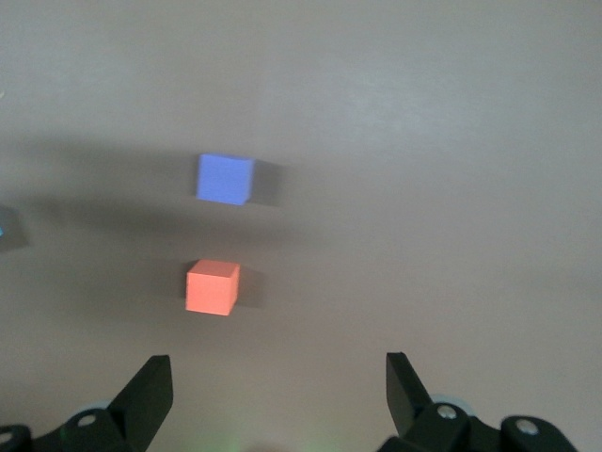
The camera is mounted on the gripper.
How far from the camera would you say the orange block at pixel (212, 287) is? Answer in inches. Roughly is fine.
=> It's roughly 21 in from the lens.
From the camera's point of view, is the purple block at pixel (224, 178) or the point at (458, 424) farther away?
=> I'd go with the purple block at pixel (224, 178).
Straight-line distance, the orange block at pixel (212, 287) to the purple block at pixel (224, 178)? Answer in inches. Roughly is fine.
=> About 6 in.
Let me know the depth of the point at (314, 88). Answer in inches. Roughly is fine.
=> Roughly 20 in from the viewpoint.
